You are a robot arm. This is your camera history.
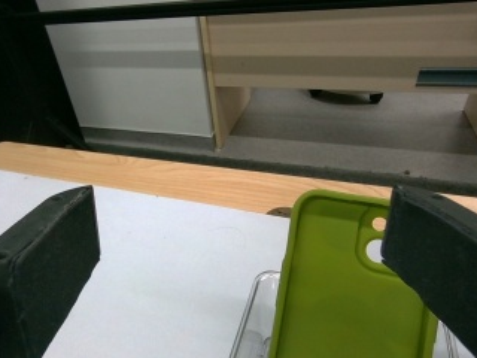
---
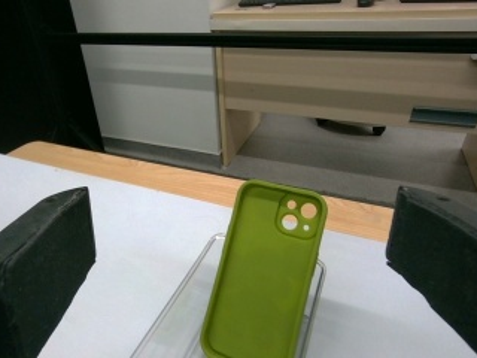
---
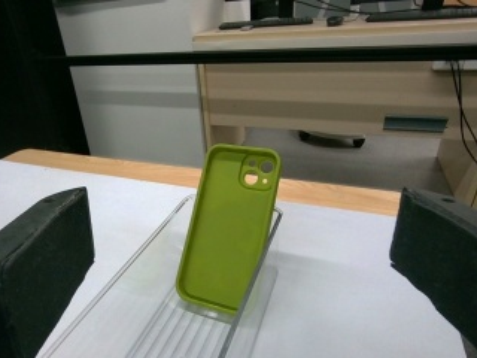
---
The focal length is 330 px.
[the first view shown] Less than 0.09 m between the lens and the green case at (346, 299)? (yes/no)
No.
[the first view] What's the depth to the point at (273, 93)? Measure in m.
2.08 m.
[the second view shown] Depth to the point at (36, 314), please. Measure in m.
It's about 0.06 m away.
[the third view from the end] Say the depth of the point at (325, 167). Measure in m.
I'd estimate 1.43 m.
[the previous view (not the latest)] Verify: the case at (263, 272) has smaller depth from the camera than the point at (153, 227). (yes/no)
Yes.
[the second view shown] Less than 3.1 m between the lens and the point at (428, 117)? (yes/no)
Yes.
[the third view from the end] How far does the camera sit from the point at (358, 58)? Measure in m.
The camera is 1.19 m from the point at (358, 58).
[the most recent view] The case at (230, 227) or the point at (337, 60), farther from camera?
The more distant is the point at (337, 60).
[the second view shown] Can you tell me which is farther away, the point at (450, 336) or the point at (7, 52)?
Probably the point at (7, 52).
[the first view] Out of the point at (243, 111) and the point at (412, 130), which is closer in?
Should be the point at (412, 130).
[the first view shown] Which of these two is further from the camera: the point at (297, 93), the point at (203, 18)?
The point at (297, 93) sits farther back.
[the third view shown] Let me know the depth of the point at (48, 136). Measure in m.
It's 1.51 m away.
